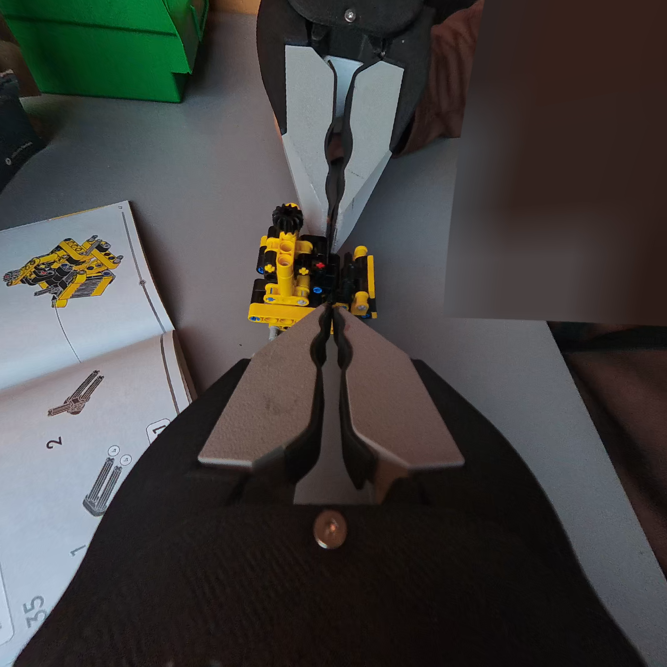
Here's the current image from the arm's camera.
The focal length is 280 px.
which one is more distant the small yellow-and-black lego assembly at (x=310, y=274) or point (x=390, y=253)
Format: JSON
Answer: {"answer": "point (x=390, y=253)"}
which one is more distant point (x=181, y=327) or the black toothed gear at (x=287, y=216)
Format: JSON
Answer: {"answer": "point (x=181, y=327)"}
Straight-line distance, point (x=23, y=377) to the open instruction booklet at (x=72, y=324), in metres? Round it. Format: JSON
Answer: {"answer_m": 0.03}
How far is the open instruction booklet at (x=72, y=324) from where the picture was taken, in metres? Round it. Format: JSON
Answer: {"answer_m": 0.15}
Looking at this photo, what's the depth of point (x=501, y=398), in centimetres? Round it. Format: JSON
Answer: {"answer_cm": 17}
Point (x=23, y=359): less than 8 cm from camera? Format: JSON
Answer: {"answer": false}
